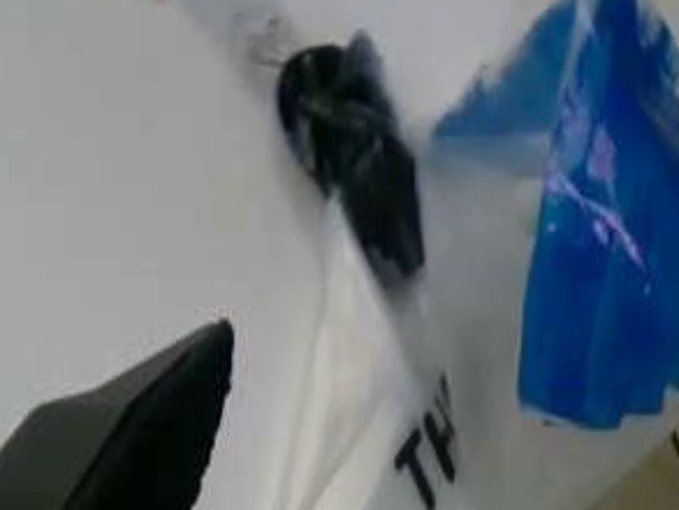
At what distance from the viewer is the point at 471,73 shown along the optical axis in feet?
1.393

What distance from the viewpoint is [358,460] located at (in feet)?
1.050

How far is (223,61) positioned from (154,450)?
28.0 cm

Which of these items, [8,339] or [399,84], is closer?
[8,339]

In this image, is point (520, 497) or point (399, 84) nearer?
point (520, 497)

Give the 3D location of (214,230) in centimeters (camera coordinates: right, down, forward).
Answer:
(-5.2, -0.7, 34.2)

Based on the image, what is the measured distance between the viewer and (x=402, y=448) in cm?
32.0

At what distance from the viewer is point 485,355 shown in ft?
1.168

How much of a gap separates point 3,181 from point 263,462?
128 millimetres

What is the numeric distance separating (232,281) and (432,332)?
9.1 cm

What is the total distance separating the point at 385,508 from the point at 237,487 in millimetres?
61

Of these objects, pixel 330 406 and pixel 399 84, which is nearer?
pixel 330 406

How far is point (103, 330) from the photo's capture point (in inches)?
12.35

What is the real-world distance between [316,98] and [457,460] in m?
0.140

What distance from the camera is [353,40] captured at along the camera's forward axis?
1.293 ft

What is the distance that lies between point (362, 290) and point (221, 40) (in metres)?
0.109

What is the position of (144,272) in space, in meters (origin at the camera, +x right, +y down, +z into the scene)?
(-0.077, 0.006, 0.326)

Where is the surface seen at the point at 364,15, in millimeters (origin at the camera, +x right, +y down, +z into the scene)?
(15, -93, 406)

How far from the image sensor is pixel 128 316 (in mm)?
318

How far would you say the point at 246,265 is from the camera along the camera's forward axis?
13.53 inches

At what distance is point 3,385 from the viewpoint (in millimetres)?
295
